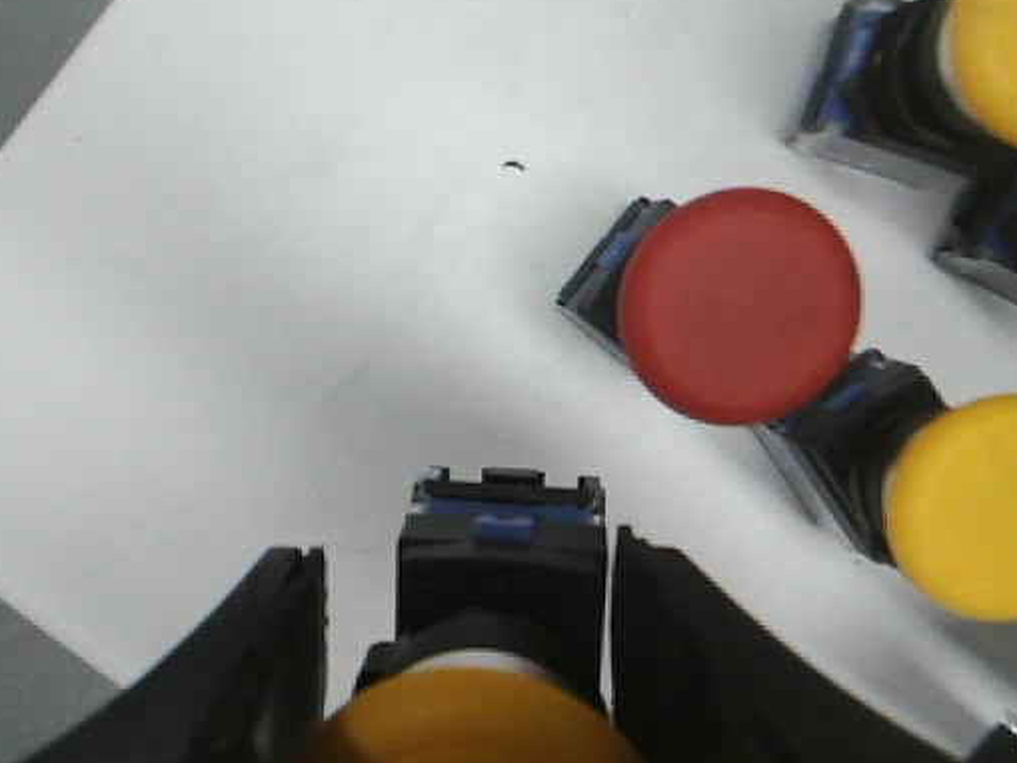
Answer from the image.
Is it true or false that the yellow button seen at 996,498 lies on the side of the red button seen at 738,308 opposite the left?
true

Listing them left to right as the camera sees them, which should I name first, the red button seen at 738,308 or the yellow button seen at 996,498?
the red button

